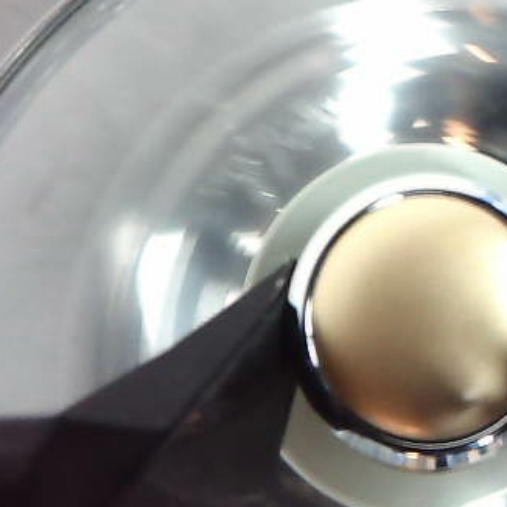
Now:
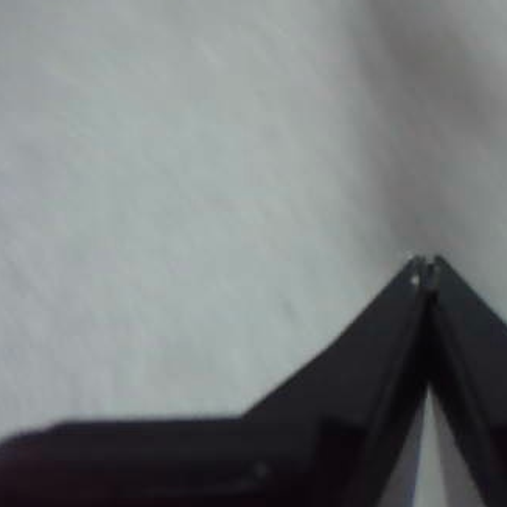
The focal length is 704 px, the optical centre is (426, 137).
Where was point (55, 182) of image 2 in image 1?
out of view
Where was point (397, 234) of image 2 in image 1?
out of view
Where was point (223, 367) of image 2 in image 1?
out of view
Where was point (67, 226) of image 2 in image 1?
out of view
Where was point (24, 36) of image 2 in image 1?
out of view
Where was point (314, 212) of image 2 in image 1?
out of view
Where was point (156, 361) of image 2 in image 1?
out of view
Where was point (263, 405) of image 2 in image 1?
on the gripper
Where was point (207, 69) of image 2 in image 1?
out of view
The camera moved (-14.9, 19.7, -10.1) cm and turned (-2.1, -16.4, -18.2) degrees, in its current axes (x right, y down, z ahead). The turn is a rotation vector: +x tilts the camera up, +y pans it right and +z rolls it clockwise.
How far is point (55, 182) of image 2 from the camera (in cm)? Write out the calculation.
Match in image 1: out of view, so can't triangulate
Depth by eye ≈ 46.9 cm
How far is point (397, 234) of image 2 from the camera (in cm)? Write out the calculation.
Match in image 1: out of view, so can't triangulate
Depth by eye ≈ 42.6 cm
